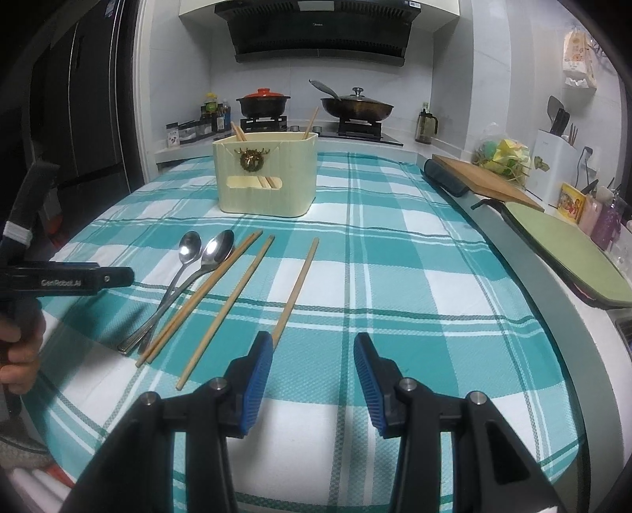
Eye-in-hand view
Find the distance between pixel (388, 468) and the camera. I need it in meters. 0.112 m
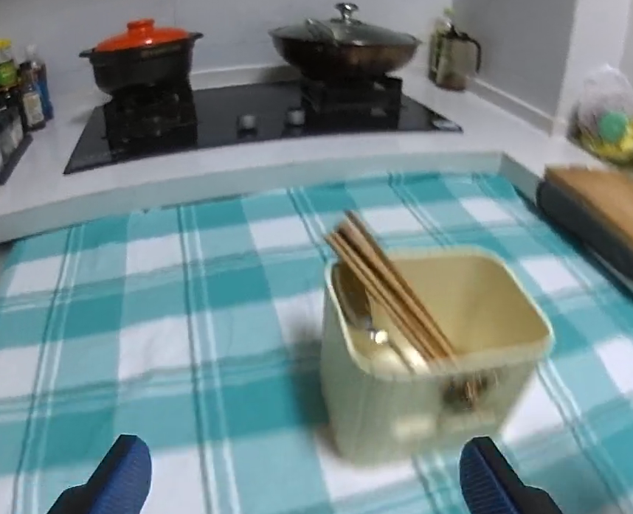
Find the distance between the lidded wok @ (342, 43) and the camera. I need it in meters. 0.772 m
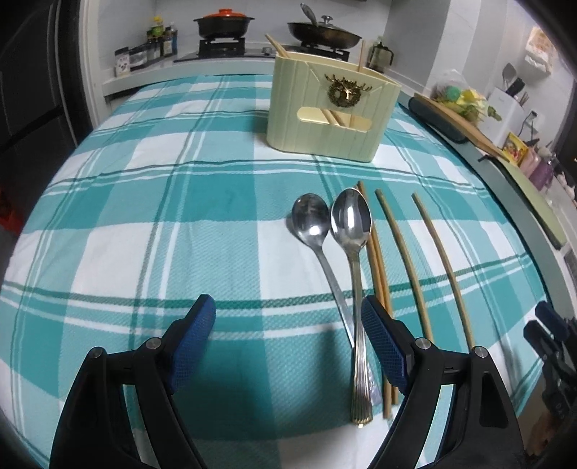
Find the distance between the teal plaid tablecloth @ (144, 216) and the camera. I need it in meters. 0.182 m
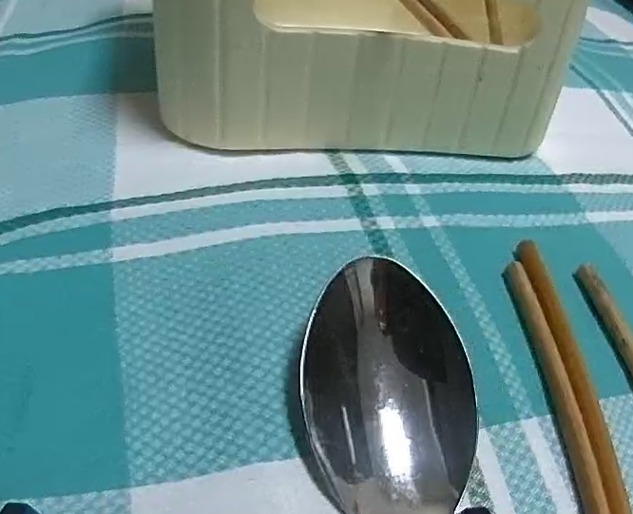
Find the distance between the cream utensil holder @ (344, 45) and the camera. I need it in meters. 0.182 m
